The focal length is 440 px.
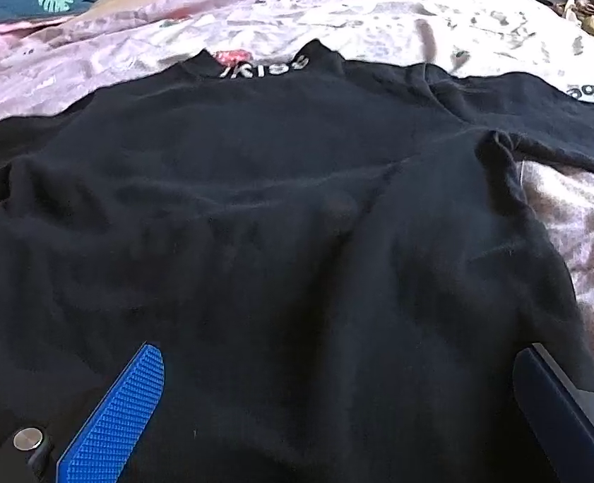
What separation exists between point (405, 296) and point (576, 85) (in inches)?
13.82

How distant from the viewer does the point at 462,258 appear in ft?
0.71

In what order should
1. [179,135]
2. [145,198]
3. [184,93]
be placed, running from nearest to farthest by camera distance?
[145,198] < [179,135] < [184,93]

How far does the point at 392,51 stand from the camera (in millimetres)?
459

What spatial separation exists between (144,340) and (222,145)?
0.18 metres

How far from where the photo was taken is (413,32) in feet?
1.68

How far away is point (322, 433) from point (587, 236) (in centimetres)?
18.6

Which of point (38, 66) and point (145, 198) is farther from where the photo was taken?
point (38, 66)

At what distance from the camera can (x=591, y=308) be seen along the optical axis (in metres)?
0.19

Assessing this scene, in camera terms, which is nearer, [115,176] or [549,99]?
[115,176]

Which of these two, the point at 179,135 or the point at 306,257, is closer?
the point at 306,257

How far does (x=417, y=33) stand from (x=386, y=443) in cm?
50.9

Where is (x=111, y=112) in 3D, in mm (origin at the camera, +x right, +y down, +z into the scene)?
(-185, -124, 385)

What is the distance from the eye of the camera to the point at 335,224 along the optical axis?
0.24 metres

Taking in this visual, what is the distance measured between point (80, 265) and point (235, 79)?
0.25 m

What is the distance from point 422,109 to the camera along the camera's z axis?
33.8 cm

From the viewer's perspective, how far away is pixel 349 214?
249 millimetres

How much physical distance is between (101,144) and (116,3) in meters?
0.87

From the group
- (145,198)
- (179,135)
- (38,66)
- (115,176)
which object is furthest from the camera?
(38,66)

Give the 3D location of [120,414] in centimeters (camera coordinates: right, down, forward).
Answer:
(-4.1, 3.9, 8.8)

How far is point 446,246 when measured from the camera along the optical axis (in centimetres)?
22.3

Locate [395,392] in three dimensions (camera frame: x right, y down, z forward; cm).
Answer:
(4.1, 6.5, 17.5)

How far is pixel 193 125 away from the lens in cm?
35.4
